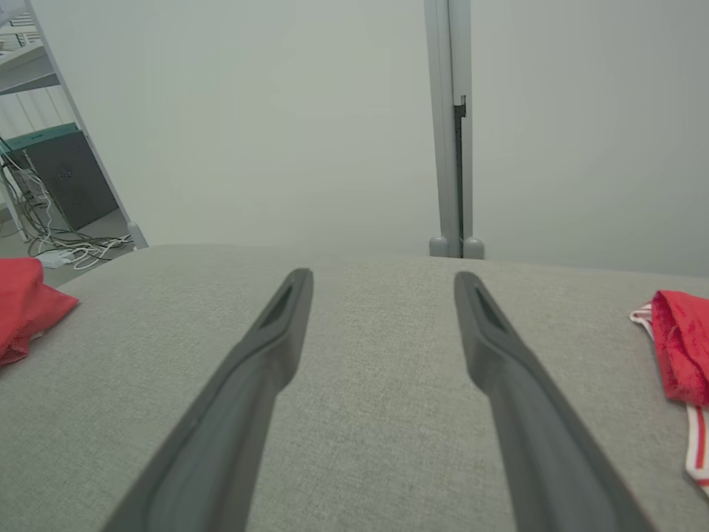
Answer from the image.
Give me the depth of the spot at <176, 400>. Round it.
Answer: Somewhere near 0.28 m.
checking depth order, the spot at <191, 156> or the spot at <77, 205> nearer the camera?
Answer: That would be the spot at <191, 156>.
How far does the spot at <1, 468> lie from the point of view of this shot? Round it.
Answer: It's 0.27 m away.
Please verify whether the lens is less than 2 m from the spot at <302, 174>. Yes or no?
Answer: yes
Need the farther of the spot at <46, 213> and the spot at <196, 26> from the camera.
Answer: The more distant is the spot at <46, 213>.
Roughly how far is the spot at <1, 468> from the spot at <191, 156> in the actual scene? Round it.
Answer: I'd say 0.80 m.
Judging from the image, how far is the spot at <302, 174> from the spot at <77, 205>? Round it.
Answer: Somewhere around 1.96 m.
